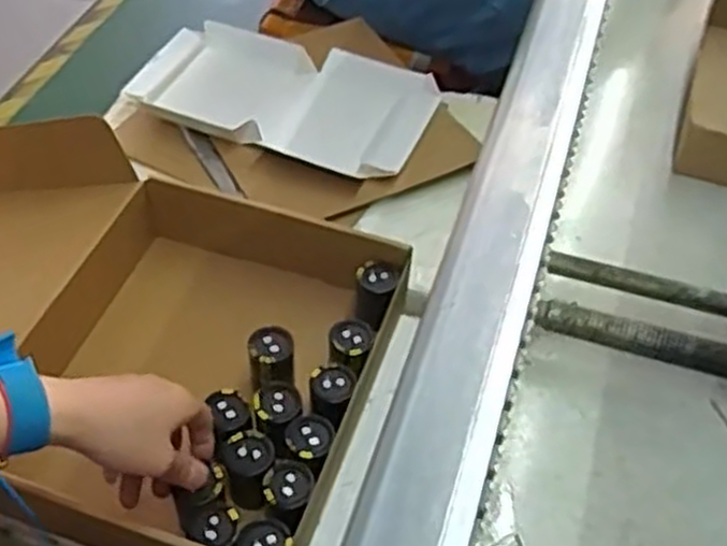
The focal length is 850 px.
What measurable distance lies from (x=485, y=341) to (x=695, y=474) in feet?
0.596

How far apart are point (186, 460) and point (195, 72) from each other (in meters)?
0.521

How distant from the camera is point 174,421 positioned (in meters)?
0.500

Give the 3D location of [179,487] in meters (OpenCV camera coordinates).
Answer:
(-0.121, 0.141, 0.547)

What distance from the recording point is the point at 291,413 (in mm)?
594

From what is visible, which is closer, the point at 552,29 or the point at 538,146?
the point at 538,146

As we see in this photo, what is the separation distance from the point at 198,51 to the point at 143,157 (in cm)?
14.2

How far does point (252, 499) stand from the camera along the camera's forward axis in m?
0.552

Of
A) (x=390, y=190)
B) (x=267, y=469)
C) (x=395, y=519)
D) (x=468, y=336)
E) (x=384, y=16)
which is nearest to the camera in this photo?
(x=395, y=519)

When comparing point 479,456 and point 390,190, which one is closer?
point 479,456

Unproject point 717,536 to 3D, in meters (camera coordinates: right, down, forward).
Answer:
(0.193, 0.144, 0.468)

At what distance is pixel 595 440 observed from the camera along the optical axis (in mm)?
507

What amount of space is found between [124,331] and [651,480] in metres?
0.426

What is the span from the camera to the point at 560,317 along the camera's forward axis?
0.524 meters

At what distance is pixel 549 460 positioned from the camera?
0.494 meters

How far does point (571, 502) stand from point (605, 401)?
7.8 centimetres

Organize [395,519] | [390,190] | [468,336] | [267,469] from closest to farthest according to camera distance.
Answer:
[395,519]
[468,336]
[267,469]
[390,190]

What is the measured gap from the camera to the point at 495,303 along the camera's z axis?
421mm

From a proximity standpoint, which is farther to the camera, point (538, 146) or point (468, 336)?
point (538, 146)

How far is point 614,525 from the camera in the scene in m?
0.470

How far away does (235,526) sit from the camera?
535 millimetres

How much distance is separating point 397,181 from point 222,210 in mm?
174

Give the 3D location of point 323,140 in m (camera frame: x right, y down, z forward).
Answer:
(-0.040, -0.131, 0.839)
